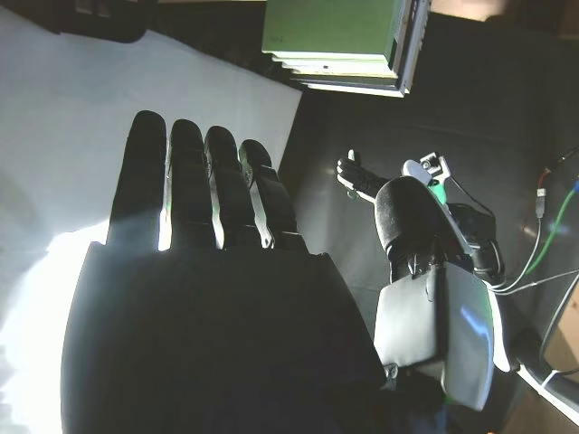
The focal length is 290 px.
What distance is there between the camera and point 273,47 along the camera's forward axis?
260 millimetres

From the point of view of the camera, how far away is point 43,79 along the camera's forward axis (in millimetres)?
204

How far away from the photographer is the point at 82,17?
19.3 centimetres

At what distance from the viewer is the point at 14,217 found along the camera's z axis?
0.227 meters

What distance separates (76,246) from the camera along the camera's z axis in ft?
0.929

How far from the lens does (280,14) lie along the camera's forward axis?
25.5 centimetres

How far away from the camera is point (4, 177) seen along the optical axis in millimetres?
211

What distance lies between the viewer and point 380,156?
0.728m

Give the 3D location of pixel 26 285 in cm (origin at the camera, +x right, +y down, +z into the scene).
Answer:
(-24.1, 4.6, 24.9)

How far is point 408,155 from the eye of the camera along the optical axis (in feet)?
2.344
